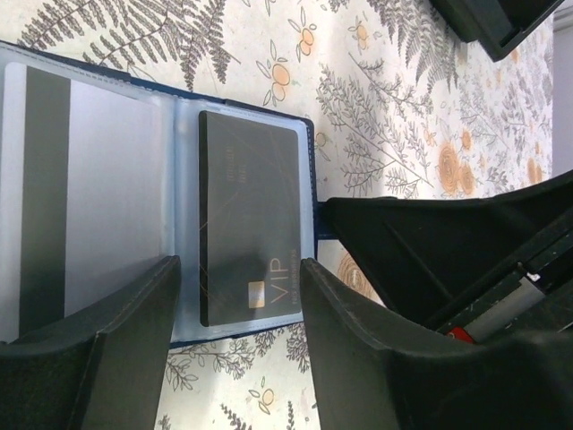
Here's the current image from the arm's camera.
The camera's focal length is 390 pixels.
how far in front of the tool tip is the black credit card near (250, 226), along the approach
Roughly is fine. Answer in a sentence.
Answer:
The forward offset of the black credit card near (250, 226) from the gripper's fingertips along the gripper's pointing direction is 2 centimetres.
